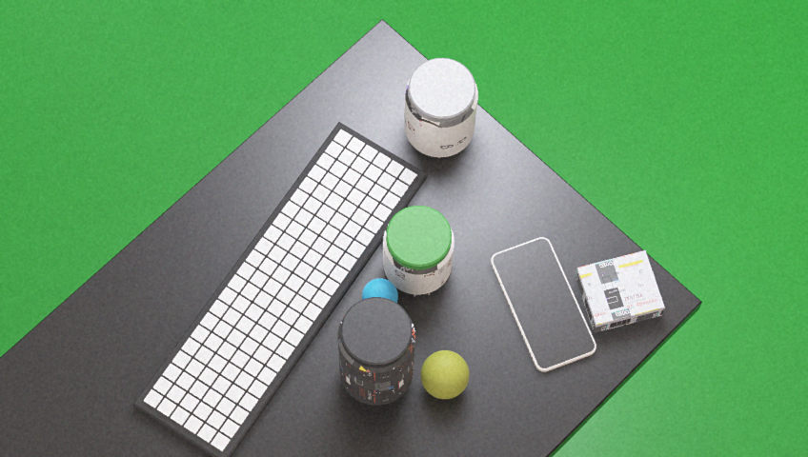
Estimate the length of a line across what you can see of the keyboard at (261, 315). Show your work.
True size ≈ 43.3 cm
Edge pixels: (179, 434), (380, 147)
Apparent size = √((380 − 179)² + (434 − 147)²) = 350 px
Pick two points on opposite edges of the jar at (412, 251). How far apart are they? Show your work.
True size ≈ 8.1 cm
Edge pixels: (383, 251), (453, 251)
Apparent size = 453 − 383 = 70 px
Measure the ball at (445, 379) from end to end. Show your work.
True size ≈ 5.5 cm
Edge pixels: (445, 350), (445, 398)
Apparent size = 398 − 350 = 48 px
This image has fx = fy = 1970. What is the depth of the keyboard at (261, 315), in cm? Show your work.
Depth = focal length × true size ÷ apparent size = 1970 × 43.3 ÷ 350 = 243.7 cm
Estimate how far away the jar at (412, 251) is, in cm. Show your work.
Depth = focal length × true size ÷ apparent size = 1970 × 8.1 ÷ 70 = 228.0 cm
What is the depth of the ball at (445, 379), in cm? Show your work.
Depth = focal length × true size ÷ apparent size = 1970 × 5.5 ÷ 48 = 225.7 cm
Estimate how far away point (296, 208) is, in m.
2.39
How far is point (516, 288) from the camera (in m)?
2.36
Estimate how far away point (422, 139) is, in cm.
239.3
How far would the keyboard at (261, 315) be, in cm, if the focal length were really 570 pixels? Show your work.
Depth = focal length × true size ÷ apparent size = 570 × 43.3 ÷ 350 = 70.5 cm
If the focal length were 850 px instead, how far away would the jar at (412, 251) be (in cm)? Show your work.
Depth = focal length × true size ÷ apparent size = 850 × 8.1 ÷ 70 = 98.4 cm
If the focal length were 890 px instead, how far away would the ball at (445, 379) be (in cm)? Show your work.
Depth = focal length × true size ÷ apparent size = 890 × 5.5 ÷ 48 = 102.0 cm
